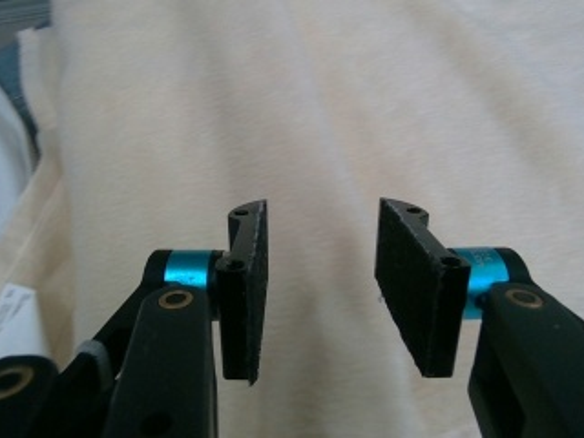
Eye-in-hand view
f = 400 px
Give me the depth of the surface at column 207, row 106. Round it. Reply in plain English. Maybe 8 inches.
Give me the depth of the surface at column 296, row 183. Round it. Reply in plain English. Maybe 7 inches.
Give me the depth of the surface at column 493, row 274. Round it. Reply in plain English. Maybe 3 inches.
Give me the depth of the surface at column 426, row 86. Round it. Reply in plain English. Maybe 9 inches.
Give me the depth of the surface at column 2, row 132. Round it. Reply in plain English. Maybe 10 inches.
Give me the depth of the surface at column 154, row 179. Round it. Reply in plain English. Maybe 7 inches.
